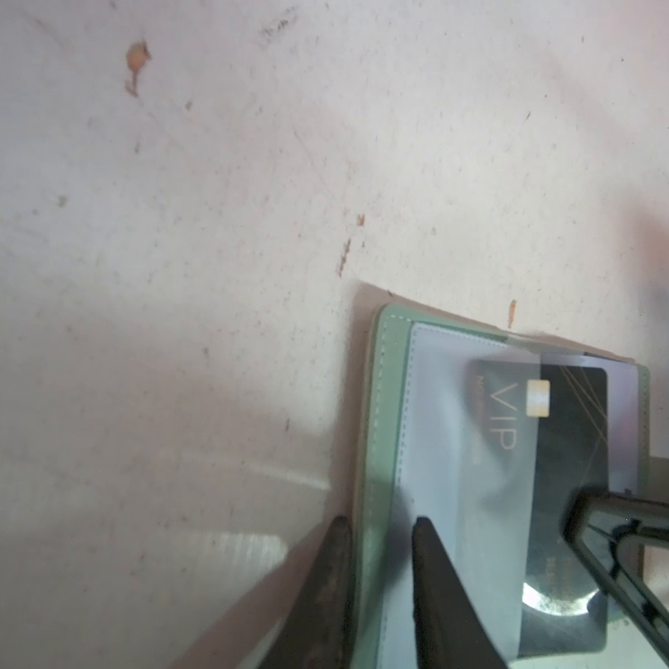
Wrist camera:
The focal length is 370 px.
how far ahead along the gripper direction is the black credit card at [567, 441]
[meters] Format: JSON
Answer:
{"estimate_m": 0.036}
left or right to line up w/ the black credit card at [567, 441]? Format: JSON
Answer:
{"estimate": "right"}
